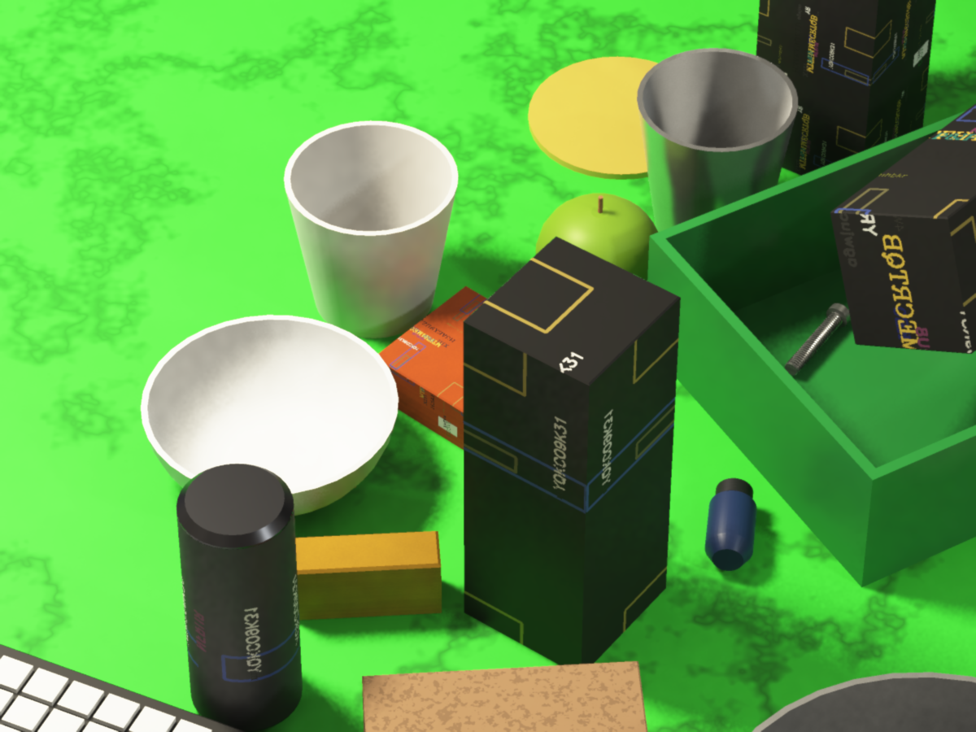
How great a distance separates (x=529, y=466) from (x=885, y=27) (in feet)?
1.260

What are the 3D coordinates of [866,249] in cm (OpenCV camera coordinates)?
(18.5, -5.7, 187.1)

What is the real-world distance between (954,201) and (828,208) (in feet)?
0.499

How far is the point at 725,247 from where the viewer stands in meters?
1.971

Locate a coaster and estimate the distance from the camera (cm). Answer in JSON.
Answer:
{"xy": [593, 117], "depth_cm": 211.9}

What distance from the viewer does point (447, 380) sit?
193.4 cm

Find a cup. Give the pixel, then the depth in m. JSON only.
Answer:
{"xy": [712, 130], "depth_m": 2.055}

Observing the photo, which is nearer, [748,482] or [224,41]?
[748,482]

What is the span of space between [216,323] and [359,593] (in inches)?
8.82

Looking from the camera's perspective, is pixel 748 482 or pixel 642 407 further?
pixel 748 482

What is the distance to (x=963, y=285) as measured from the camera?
184.8 cm

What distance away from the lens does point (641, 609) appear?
185.4 centimetres

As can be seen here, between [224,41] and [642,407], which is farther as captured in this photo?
[224,41]

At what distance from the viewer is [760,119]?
2038mm

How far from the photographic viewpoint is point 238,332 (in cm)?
194.0

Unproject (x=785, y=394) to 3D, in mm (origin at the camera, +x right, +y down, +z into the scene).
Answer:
(145, 14, 1869)

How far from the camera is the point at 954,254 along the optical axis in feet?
6.037

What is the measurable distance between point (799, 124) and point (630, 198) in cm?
10.0

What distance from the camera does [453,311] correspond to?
6.463 feet
